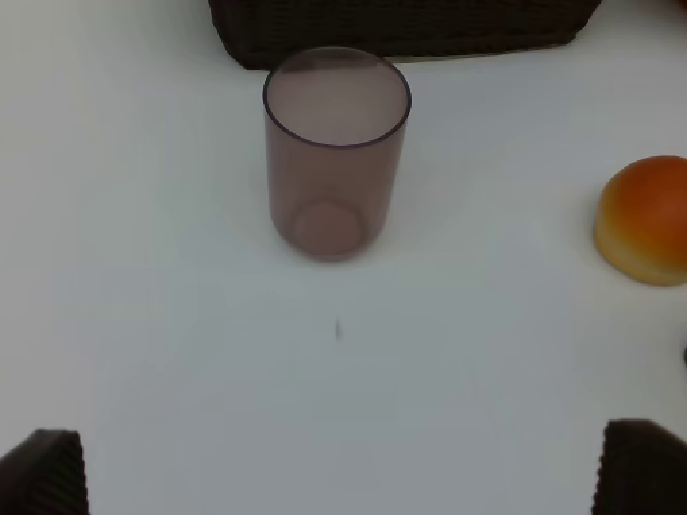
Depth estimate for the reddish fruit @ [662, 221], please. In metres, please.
0.409 m

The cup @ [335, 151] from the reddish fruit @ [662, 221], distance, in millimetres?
171 mm

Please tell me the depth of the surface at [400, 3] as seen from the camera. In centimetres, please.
48.6 cm

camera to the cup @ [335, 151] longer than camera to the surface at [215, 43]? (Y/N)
N

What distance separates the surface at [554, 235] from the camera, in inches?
18.0 in

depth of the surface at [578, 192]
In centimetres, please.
47.7 cm

